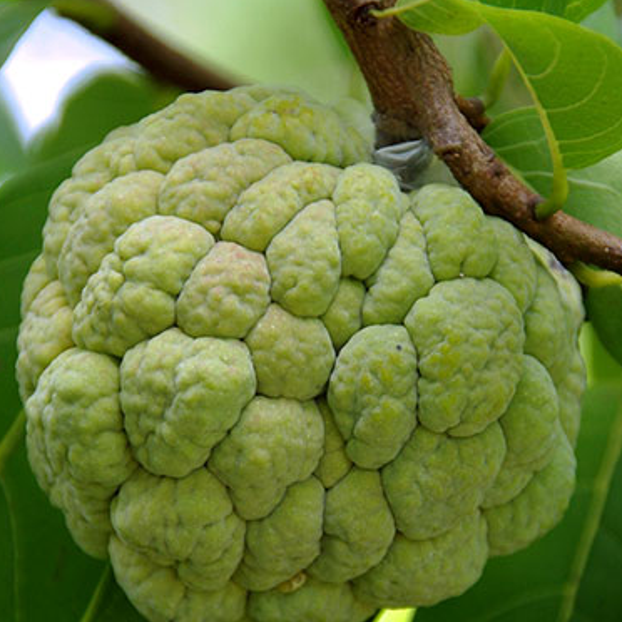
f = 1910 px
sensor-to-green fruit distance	0.266 m
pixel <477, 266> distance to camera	0.272 m
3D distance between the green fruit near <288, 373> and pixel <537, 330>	0.039 m
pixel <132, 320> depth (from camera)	0.267 m
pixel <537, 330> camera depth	0.278 m
